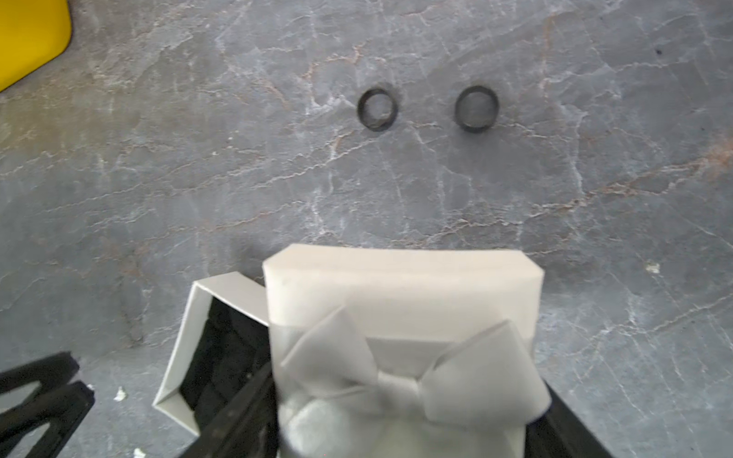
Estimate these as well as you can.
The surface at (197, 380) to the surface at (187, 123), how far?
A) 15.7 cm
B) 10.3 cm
A)
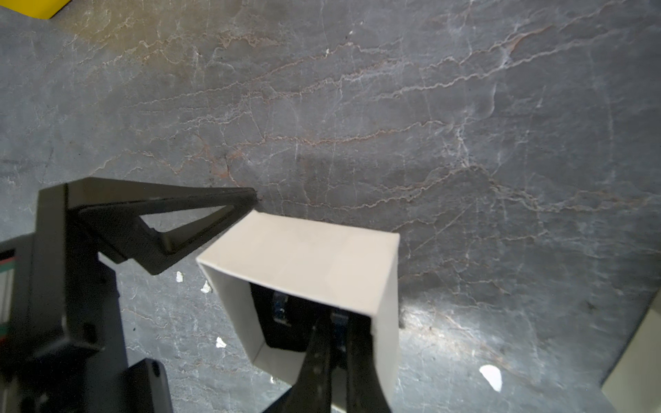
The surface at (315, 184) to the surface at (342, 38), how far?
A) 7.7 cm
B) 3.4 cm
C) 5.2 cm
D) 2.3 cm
A)
